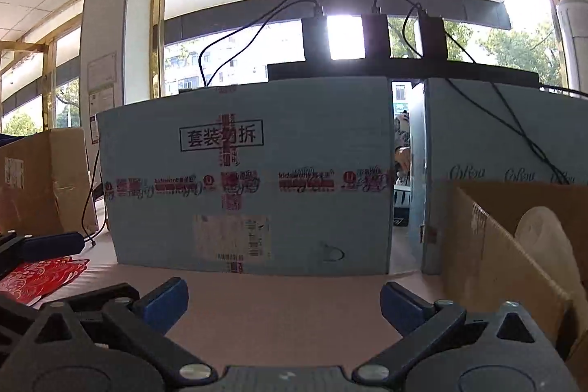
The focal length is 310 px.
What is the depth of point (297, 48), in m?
3.249
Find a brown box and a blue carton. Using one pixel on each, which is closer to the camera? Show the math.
Brown box: pixel (519, 247), depth ~ 14.3 cm
Blue carton: pixel (244, 181), depth ~ 42.6 cm
Depths: 14.3 < 42.6
Answer: brown box
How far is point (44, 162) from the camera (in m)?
0.542
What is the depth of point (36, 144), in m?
0.538
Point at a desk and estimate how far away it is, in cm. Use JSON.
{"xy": [284, 312], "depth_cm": 35.6}
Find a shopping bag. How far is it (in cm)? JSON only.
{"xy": [40, 275], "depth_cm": 42.9}
